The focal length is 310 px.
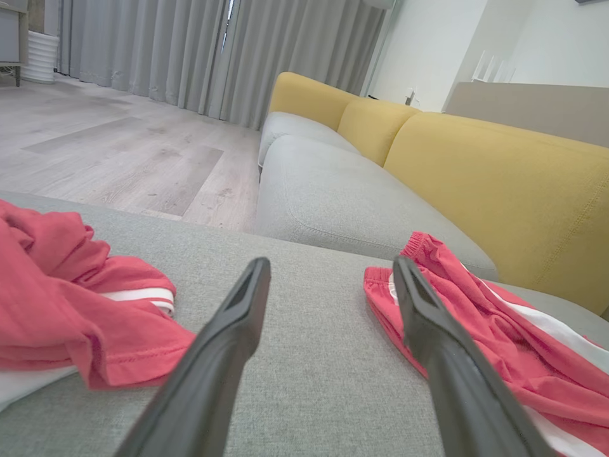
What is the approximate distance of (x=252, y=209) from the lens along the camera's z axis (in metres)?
1.438

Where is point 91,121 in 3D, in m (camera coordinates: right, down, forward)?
(-1.279, -0.644, 1.960)

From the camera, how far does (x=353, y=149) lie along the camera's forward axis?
1.794 metres

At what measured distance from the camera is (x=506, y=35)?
5.359 feet

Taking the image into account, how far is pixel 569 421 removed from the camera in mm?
215

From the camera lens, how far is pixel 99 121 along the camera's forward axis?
2.009m

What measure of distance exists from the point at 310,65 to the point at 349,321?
138.10 inches

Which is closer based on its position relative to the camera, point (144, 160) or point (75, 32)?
point (144, 160)

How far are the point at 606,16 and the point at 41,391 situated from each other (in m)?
2.004

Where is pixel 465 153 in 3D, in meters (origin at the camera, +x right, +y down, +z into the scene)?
(0.551, -0.259, 1.030)

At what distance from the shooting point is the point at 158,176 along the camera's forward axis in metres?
1.480

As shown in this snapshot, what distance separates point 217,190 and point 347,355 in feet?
4.619

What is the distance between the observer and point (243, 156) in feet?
7.418

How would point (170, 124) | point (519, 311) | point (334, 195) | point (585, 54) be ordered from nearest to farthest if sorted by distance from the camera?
point (519, 311) < point (334, 195) < point (585, 54) < point (170, 124)

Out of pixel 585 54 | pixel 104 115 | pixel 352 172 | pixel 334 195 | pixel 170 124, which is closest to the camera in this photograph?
pixel 334 195

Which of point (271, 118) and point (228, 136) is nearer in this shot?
point (271, 118)

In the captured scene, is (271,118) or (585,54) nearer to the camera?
(585,54)

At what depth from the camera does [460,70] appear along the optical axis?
1701 millimetres

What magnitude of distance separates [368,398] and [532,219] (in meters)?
0.739

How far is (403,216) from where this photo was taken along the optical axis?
0.736 meters

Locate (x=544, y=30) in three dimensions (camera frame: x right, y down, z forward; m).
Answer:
(1.230, -1.026, 1.490)

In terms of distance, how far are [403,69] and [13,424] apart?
283.5 cm

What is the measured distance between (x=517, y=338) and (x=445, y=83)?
189.5 cm
